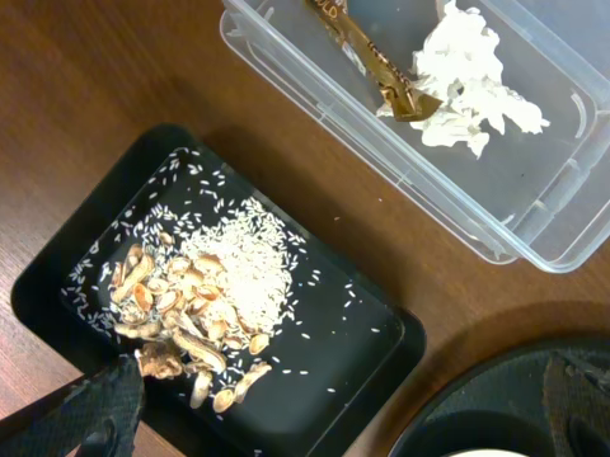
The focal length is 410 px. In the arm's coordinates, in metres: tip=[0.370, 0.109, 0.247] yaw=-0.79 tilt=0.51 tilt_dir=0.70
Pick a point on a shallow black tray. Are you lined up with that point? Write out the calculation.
Shallow black tray: pixel (296, 419)
Going straight down, the gripper lands at: (331, 287)
Offset right in the picture ≈ -0.028 m
Offset up in the picture ≈ -0.110 m
Picture right, in the arm's axes = (cos(yaw), sin(yaw)) = (cos(-0.79), sin(-0.79)) = (0.704, -0.710)
Picture up, in the arm's axes = (-sin(yaw), cos(yaw)) = (0.710, 0.704)
Move = offset right × picture right + offset up × picture up = -0.028 × (0.704, -0.710) + (-0.110) × (0.710, 0.704) = (-0.098, -0.058) m
New position = tip + move = (0.370, 0.109) + (-0.098, -0.058) = (0.272, 0.051) m
Distance to move = √((-0.098)² + (-0.058)²) = 0.114 m
Lined up (within 0.02 m)? 0.114 ≥ 0.02, so no
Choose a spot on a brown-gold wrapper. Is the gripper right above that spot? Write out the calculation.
Brown-gold wrapper: pixel (414, 105)
Going straight down, the gripper lands at: (331, 287)
Offset right in the picture ≈ 0.061 m
Offset up in the picture ≈ 0.141 m
Picture right, in the arm's axes = (cos(yaw), sin(yaw)) = (cos(-0.79), sin(-0.79)) = (0.704, -0.710)
Picture up, in the arm's axes = (-sin(yaw), cos(yaw)) = (0.710, 0.704)
Move = offset right × picture right + offset up × picture up = 0.061 × (0.704, -0.710) + 0.141 × (0.710, 0.704) = (0.143, 0.056) m
New position = tip + move = (0.370, 0.109) + (0.143, 0.056) = (0.513, 0.165) m
Distance to move = √(0.143² + 0.056²) = 0.154 m
Lined up (within 0.02 m)? 0.154 ≥ 0.02, so no
